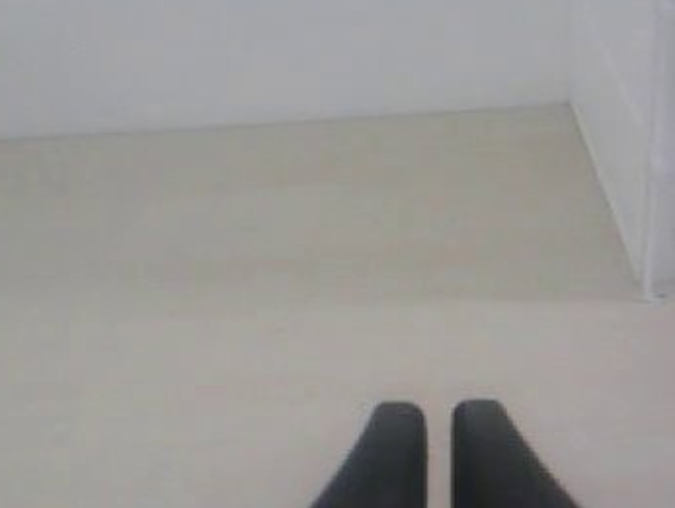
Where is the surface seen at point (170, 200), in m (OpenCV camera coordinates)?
(-0.103, -0.033, 0.613)

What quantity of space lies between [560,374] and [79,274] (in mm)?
274

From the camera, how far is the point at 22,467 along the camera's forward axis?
416 millimetres

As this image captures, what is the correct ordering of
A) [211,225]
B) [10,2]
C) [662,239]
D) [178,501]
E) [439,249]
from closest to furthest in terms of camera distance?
[178,501] < [662,239] < [439,249] < [211,225] < [10,2]

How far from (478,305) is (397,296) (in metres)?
0.044

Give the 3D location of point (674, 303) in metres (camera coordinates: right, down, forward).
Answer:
(0.163, 0.024, 0.454)

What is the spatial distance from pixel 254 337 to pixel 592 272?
0.174 meters

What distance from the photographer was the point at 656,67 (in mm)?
410

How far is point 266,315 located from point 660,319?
194 millimetres

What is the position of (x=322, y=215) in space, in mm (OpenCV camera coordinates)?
(-8, -23, 573)

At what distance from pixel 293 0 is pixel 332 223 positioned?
6.87 inches

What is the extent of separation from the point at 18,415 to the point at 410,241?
0.707ft

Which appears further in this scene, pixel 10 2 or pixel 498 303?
pixel 10 2

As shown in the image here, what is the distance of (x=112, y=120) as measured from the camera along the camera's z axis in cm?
70.5

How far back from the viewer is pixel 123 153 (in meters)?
0.683

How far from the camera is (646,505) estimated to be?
0.349 m

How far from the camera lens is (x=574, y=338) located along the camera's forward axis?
44.0 centimetres

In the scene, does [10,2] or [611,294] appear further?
[10,2]

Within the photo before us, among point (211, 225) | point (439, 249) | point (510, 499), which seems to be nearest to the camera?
point (510, 499)

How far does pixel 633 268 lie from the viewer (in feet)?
1.587

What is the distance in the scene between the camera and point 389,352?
0.450m

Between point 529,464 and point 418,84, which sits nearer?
point 529,464

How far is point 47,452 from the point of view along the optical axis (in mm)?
422
